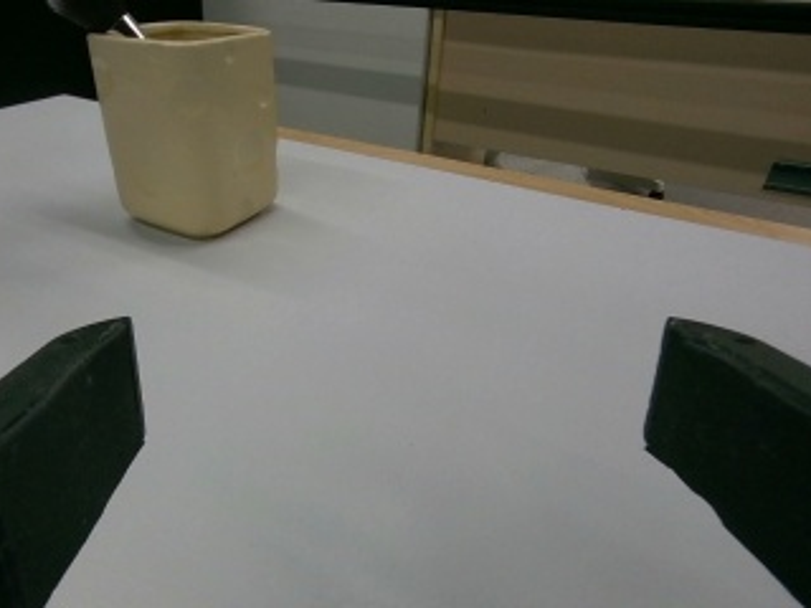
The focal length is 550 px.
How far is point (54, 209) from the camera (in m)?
0.368
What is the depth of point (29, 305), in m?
0.268
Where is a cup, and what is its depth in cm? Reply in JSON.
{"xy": [186, 79], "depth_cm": 27.6}
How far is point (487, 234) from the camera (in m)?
0.345
